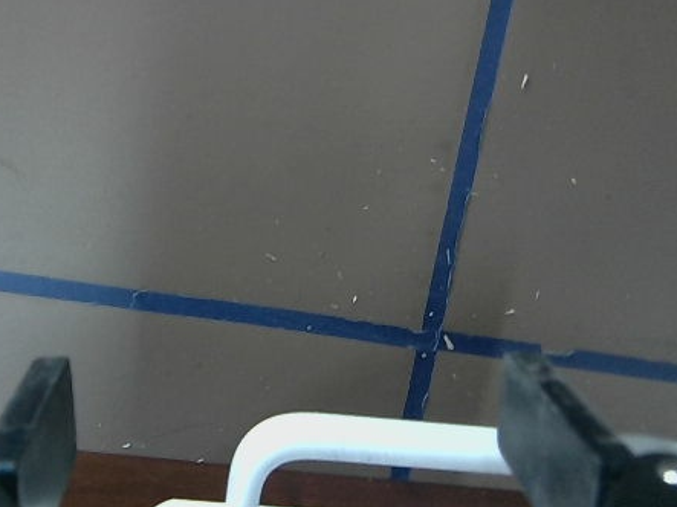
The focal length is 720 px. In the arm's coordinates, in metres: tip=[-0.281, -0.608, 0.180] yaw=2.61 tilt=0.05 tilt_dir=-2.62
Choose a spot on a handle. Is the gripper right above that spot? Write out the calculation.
Handle: pixel (295, 435)
Spot straight below the gripper: (259, 212)
Error right in the image ≈ 0.004 m
Error up in the image ≈ -0.032 m
Image right, in the arm's axes = (cos(yaw), sin(yaw)) = (cos(2.61), sin(2.61)) = (-0.862, 0.507)
Image up, in the arm's axes = (-sin(yaw), cos(yaw)) = (-0.507, -0.862)
Move = error right × image right + error up × image up = 0.004 × (-0.862, 0.507) + (-0.032) × (-0.507, -0.862) = (0.013, 0.030) m
Target = tip + move = (-0.281, -0.608) + (0.013, 0.030) = (-0.268, -0.578) m
Length of the move = √(0.013² + 0.030²) = 0.033 m
Lined up (within 0.02 m)? 0.033 ≥ 0.02, so no
